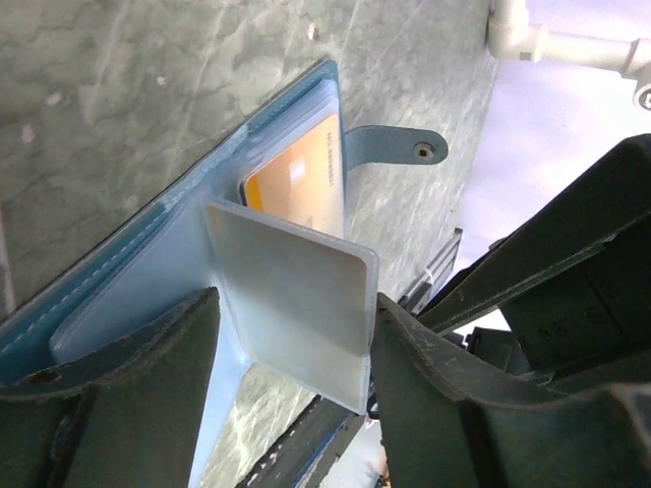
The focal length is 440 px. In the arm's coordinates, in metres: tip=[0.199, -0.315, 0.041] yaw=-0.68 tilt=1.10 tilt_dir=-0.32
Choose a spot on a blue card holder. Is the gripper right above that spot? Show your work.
Blue card holder: pixel (10, 355)
Where the gripper would land: (292, 298)
Error right in the picture: about -0.070 m
Error up in the picture: about 0.022 m, after correcting for the viewing angle (in raw pixels, the point is below the landing spot)
Picture right, in the arm's axes = (cos(yaw), sin(yaw)) = (cos(-0.68), sin(-0.68)) = (0.778, -0.629)
Picture up, in the arm's axes = (-sin(yaw), cos(yaw)) = (0.629, 0.778)
Move = error right * picture right + error up * picture up = -0.070 * (0.778, -0.629) + 0.022 * (0.629, 0.778) = (-0.041, 0.061) m
Target = tip + move = (0.199, -0.315) + (-0.041, 0.061) = (0.158, -0.254) m
Distance to move = sqrt((-0.041)^2 + 0.061^2) = 0.073 m
Lined up (within 0.02 m)? 0.073 >= 0.02, so no
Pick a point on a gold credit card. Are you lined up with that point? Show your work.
Gold credit card: pixel (291, 188)
Where the gripper would land: (292, 298)
Error right in the picture: about 0.026 m
Error up in the picture: about 0.026 m
Picture right, in the arm's axes = (cos(yaw), sin(yaw)) = (cos(-0.68), sin(-0.68)) = (0.778, -0.629)
Picture up, in the arm's axes = (-sin(yaw), cos(yaw)) = (0.629, 0.778)
Move = error right * picture right + error up * picture up = 0.026 * (0.778, -0.629) + 0.026 * (0.629, 0.778) = (0.037, 0.004) m
Target = tip + move = (0.199, -0.315) + (0.037, 0.004) = (0.236, -0.311) m
Distance to move = sqrt(0.037^2 + 0.004^2) = 0.037 m
Lined up (within 0.02 m)? 0.037 >= 0.02, so no
